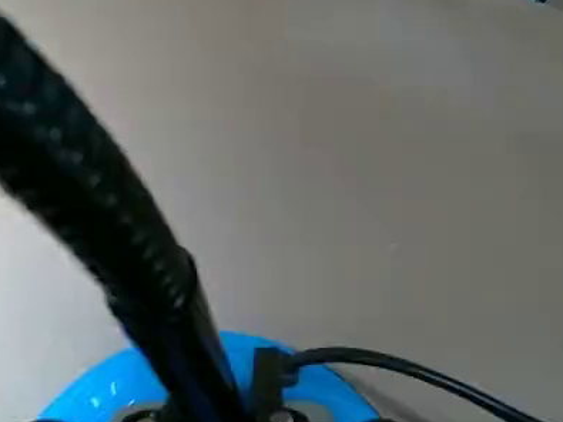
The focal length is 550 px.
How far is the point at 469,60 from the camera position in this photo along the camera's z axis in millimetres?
251

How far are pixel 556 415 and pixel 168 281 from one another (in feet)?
0.53

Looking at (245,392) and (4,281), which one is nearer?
(245,392)

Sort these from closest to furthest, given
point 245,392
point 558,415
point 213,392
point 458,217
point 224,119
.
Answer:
1. point 213,392
2. point 245,392
3. point 558,415
4. point 458,217
5. point 224,119

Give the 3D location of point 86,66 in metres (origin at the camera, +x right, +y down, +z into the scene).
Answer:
(-0.102, -0.076, 0.282)

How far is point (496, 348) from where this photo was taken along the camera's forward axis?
0.19 meters

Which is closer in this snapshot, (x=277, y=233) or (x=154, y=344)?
(x=154, y=344)

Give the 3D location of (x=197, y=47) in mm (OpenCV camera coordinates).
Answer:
(-43, -84, 278)

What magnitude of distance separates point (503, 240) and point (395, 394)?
0.07 metres

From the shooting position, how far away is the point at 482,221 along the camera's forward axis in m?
0.21

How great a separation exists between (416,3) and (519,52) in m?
0.06

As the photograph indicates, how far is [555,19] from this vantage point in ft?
0.84

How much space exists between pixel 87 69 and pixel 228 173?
4.19 inches

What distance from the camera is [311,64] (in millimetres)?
262

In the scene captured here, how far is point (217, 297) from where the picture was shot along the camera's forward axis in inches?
8.34

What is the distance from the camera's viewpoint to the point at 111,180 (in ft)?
0.17

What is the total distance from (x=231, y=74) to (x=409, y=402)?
0.17m

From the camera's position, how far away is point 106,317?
0.21 meters

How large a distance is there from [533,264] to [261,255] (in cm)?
10.0

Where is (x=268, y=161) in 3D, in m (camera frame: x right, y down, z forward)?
(-0.006, -0.021, 0.239)

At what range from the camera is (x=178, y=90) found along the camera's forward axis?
0.27m

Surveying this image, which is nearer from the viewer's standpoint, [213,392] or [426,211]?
[213,392]

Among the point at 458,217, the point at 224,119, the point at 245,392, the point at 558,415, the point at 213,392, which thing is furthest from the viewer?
the point at 224,119
